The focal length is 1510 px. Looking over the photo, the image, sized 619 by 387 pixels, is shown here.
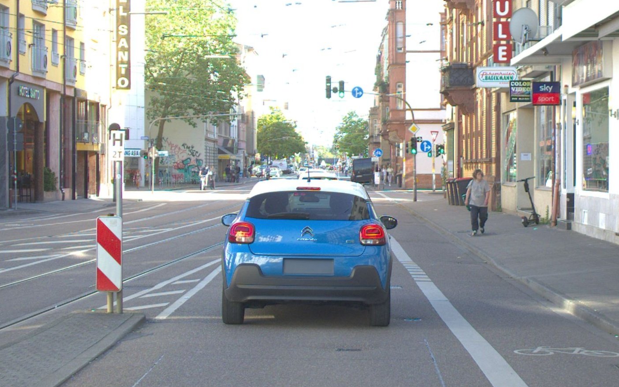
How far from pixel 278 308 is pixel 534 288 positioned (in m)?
7.28

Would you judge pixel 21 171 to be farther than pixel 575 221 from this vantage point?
Yes

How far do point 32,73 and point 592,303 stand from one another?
45.4 metres

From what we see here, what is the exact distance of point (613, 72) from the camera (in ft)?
96.1

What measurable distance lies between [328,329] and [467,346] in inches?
72.9

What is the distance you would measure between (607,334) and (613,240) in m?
13.9

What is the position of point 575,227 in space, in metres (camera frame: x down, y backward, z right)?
(0.75, -34.17, 6.03)

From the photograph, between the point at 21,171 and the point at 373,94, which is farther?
the point at 373,94

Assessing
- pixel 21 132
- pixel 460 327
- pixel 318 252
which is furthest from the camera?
pixel 21 132

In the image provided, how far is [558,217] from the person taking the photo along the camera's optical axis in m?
38.3

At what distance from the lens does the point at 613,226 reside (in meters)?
30.0

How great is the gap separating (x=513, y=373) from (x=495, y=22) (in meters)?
43.6

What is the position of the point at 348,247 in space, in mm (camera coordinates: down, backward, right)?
(506, -14393, 370)

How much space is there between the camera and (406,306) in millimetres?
17835

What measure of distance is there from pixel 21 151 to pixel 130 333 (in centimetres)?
4584

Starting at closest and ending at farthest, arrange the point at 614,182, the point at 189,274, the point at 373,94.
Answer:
the point at 189,274 < the point at 614,182 < the point at 373,94

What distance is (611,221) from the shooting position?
99.6ft

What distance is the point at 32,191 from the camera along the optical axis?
67148 millimetres

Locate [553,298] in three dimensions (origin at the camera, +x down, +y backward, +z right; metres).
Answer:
(1.36, -19.64, 3.17)

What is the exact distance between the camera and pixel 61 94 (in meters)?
66.0

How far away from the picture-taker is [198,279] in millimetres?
21633

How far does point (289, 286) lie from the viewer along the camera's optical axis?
1428 cm
